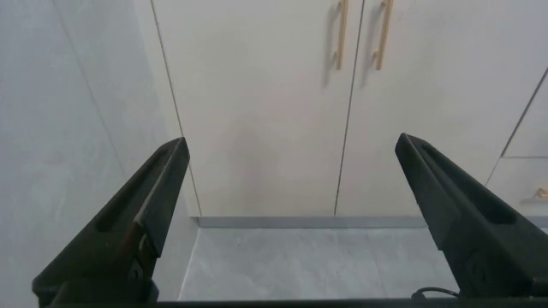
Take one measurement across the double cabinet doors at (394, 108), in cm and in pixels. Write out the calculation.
Real span ≈ 79.5 cm
Endpoints: (177, 108), (523, 108)
Span in pixels = 523 - 177 = 346 px
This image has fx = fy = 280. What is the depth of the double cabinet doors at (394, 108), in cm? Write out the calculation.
Depth = focal length · real span / span in pixels = 280 · 79.5 / 346 = 64.3 cm
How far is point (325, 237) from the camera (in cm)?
89.1
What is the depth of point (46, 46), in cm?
35.5
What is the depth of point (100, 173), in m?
0.452
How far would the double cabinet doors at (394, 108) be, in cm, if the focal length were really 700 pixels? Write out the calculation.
Depth = focal length · real span / span in pixels = 700 · 79.5 / 346 = 160.8 cm
